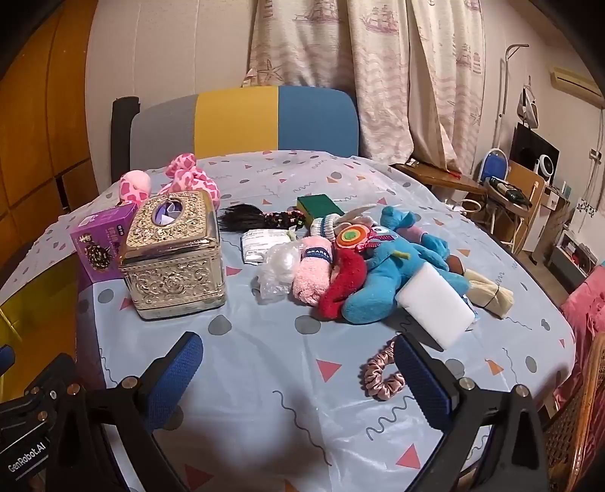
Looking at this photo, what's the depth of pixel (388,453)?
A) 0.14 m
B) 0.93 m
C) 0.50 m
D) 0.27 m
A

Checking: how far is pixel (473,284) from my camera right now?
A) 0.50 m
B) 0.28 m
B

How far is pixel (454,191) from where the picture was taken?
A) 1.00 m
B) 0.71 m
A

